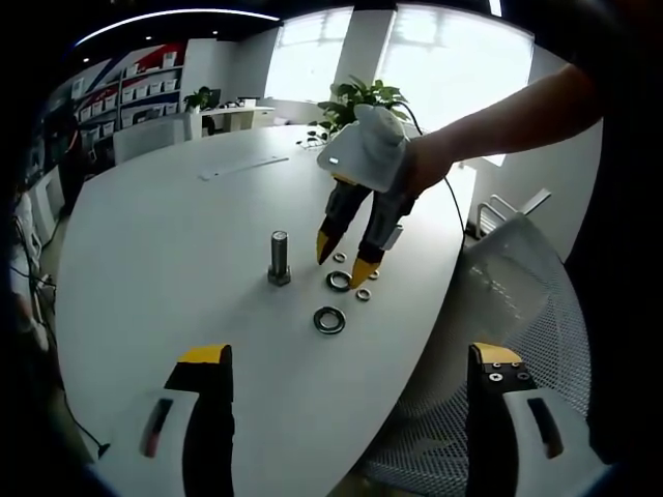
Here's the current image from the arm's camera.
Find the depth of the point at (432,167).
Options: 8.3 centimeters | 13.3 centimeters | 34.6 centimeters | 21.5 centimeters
21.5 centimeters
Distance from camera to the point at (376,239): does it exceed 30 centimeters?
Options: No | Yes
No
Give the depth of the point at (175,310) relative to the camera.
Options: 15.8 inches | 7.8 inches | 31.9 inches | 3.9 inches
7.8 inches
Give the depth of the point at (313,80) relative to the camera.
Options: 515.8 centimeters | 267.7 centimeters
267.7 centimeters
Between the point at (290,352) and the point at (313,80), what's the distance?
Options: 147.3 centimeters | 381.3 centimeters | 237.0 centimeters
381.3 centimeters
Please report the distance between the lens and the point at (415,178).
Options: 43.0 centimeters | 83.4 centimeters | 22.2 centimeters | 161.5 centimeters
22.2 centimeters
